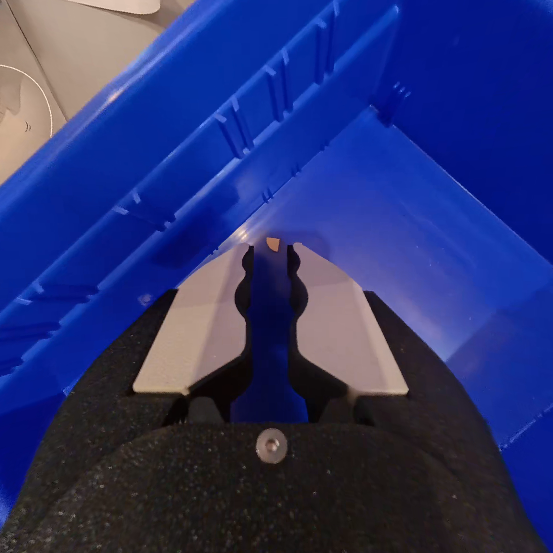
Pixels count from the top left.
* **distance camera to the tiny tan chip near 273,244:** 16 cm.
* **lens-to-blue bin near 465,88 distance:** 11 cm.
* **the surface at 32,55 rearward offset from the surface at 117,341:** 11 cm.
* **the surface at 313,418 camera range:** 15 cm.
